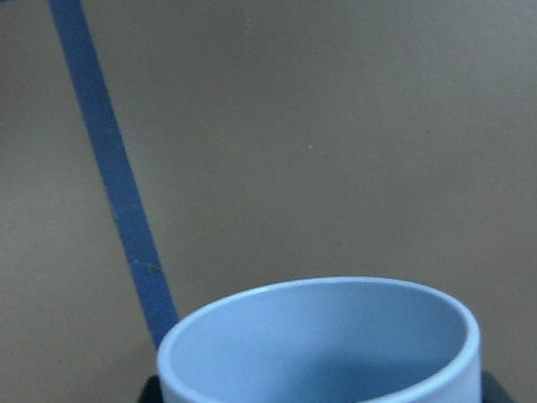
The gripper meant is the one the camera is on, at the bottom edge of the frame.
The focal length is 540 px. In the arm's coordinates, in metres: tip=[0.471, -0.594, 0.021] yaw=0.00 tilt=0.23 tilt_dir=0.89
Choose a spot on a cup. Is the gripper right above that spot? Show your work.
Cup: pixel (338, 376)
Where the gripper would land: (316, 391)
Error right in the image ≈ 0.009 m
Error up in the image ≈ 0.001 m
Image right, in the arm's axes = (cos(yaw), sin(yaw)) = (cos(0.00), sin(0.00)) = (1.000, 0.000)
Image up, in the arm's axes = (-sin(yaw), cos(yaw)) = (0.000, 1.000)
Move = error right × image right + error up × image up = 0.009 × (1.000, 0.000) + 0.001 × (0.000, 1.000) = (0.009, 0.001) m
Goal = tip + move = (0.471, -0.594) + (0.009, 0.001) = (0.480, -0.593) m
Distance to move = √(0.009² + 0.001²) = 0.009 m
Lined up (within 0.02 m)? 0.009 < 0.02, so yes
